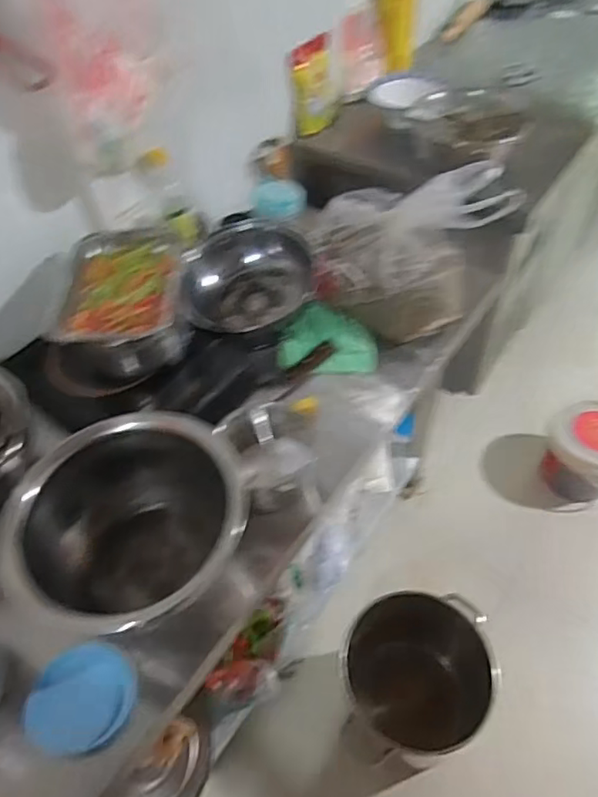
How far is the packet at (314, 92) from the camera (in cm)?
140.9
